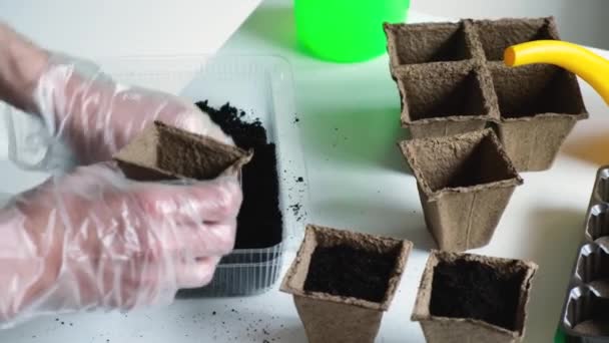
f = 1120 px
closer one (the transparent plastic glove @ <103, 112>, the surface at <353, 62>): The transparent plastic glove @ <103, 112>
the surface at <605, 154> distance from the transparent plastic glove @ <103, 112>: 0.37 m
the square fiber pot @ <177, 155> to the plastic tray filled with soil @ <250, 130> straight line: 0.11 m
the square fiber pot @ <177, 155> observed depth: 0.74 m
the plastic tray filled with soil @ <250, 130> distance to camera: 0.84 m
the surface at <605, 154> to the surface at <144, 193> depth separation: 0.15 m
